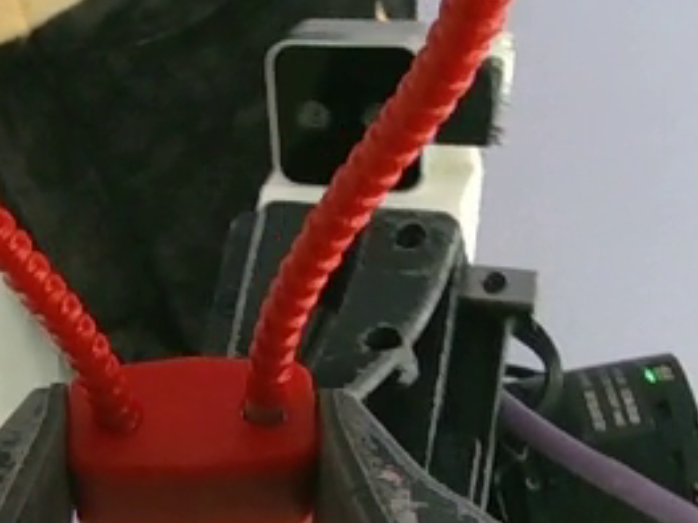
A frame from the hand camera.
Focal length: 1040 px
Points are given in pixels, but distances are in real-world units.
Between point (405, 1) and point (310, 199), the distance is 28.2 centimeters.
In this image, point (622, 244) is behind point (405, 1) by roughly 28.8 centimeters.
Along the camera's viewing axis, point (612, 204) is 83.1 centimeters out.
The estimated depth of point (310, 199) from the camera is 28.1 centimeters.
